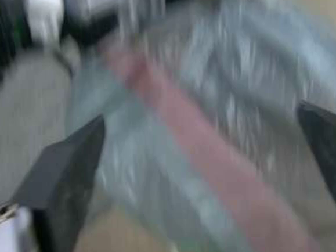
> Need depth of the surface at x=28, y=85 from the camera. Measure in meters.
Around 1.038 meters.
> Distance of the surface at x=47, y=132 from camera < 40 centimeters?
No.
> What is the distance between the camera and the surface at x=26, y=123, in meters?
Depth: 0.932 meters.
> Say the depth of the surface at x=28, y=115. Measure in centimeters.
I'd estimate 95.2 centimeters.
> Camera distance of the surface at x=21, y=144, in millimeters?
886 millimeters or so.
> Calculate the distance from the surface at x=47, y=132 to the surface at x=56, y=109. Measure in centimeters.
It comes to 7.2 centimeters.
